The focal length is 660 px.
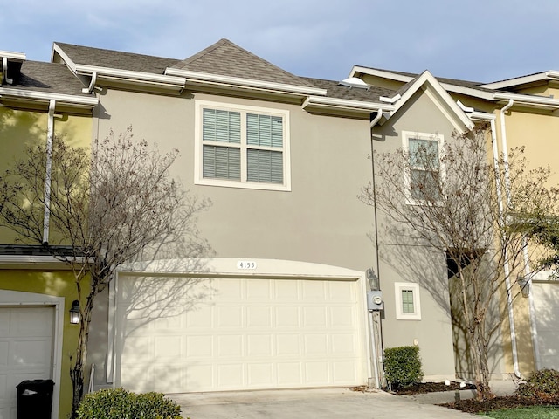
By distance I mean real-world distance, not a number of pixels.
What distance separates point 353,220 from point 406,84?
4740mm

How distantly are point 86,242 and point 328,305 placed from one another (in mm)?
5680

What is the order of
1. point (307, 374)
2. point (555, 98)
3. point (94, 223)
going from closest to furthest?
point (94, 223), point (307, 374), point (555, 98)

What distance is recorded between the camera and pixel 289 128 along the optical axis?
15.1m

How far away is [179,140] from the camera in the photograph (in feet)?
46.2

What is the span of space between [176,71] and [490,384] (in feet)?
33.0

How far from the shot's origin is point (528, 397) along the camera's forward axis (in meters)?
13.0

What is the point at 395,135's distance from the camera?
16406 millimetres

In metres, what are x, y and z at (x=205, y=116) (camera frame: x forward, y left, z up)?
(14.44, 1.61, 2.03)

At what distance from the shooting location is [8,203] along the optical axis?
1258 centimetres

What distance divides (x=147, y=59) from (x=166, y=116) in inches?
107

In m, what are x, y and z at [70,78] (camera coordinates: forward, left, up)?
(14.52, 4.60, 2.87)

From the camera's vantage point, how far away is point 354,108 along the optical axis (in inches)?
614

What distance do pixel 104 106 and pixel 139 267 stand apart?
3.44m

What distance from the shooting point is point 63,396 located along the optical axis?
39.4 feet

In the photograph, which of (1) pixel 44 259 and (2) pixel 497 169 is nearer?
(1) pixel 44 259

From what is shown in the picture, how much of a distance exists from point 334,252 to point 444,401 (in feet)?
12.8

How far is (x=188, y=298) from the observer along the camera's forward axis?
13.6 m

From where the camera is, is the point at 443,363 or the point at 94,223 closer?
the point at 94,223

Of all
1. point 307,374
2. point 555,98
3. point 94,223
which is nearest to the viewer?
point 94,223

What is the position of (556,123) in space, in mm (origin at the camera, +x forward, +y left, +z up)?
(17969, -7537, 2338)

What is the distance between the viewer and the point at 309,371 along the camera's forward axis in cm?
1425
